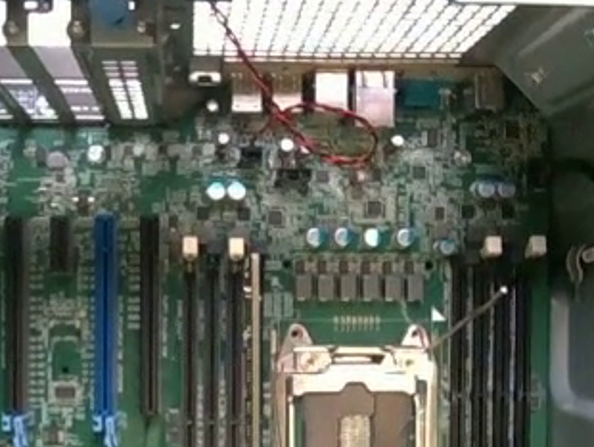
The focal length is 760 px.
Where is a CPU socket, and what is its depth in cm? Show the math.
Pixel: (357, 424)
Opposite edges: (274, 435), (435, 435)
Size in the image = 435 - 274 = 161 px
True size: about 7.7 cm
Distance from the camera = focal length * true size / size in the image = 760 * 7.7 / 161 = 36.3 cm
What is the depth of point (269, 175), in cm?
35.5
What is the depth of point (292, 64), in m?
0.32
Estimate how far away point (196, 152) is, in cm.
35.4
